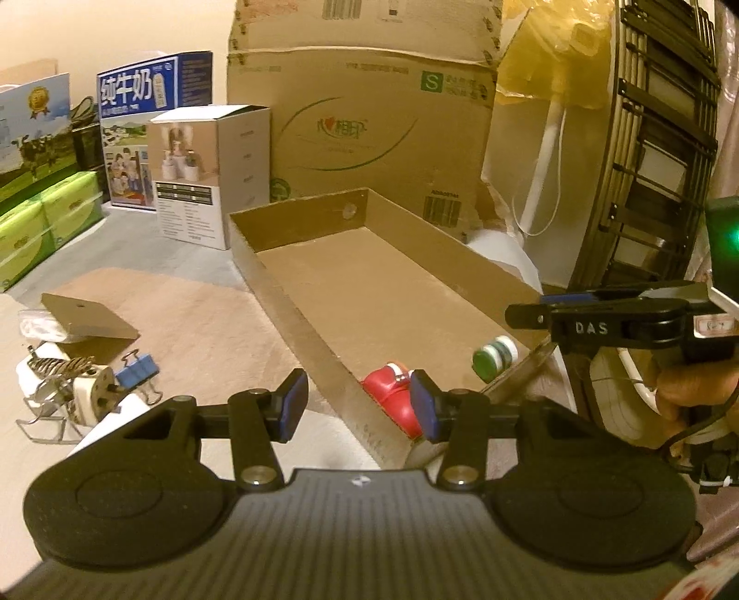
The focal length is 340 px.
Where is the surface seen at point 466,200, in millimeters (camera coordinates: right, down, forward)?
(156, -135, 476)

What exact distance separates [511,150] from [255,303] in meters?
0.916

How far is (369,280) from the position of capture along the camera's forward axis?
0.412 m

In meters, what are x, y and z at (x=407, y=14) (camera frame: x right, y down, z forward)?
(0.062, -0.370, 0.343)

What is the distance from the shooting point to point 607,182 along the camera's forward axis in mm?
754

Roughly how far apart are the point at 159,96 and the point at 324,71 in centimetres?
26.6

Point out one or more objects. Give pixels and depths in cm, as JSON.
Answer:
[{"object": "white plug", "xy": [87, 396], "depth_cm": 18.3}, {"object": "red toy", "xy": [393, 387], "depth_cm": 23.6}, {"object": "green-and-white bottle", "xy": [494, 357], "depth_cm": 26.8}, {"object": "blue binder clip", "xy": [138, 369], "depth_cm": 24.9}, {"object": "big carton", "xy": [369, 115], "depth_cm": 43.0}, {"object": "small grey box", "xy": [87, 318], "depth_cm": 25.5}]

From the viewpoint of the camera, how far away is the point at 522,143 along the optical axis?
0.892 meters

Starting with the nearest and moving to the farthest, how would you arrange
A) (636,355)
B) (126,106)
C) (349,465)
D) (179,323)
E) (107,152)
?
(349,465) < (179,323) < (126,106) < (107,152) < (636,355)

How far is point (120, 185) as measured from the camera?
1.696 ft

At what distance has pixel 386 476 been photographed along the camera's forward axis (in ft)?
0.199

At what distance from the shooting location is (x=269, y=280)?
29.6 centimetres

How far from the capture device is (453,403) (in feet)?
0.332

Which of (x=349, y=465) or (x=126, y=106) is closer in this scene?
(x=349, y=465)

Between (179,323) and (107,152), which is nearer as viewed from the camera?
(179,323)

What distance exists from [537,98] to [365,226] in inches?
24.74

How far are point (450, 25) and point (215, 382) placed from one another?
1.628 feet

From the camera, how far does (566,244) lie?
105.7cm
